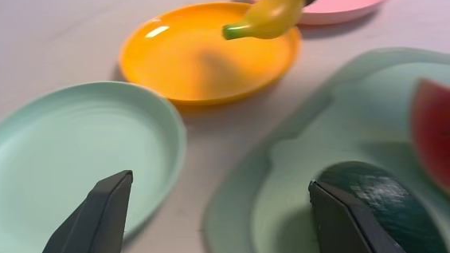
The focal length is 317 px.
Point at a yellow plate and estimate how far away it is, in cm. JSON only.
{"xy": [195, 53], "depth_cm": 37.6}
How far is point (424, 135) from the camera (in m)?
0.209
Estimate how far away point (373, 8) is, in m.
0.364
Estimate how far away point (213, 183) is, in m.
0.259
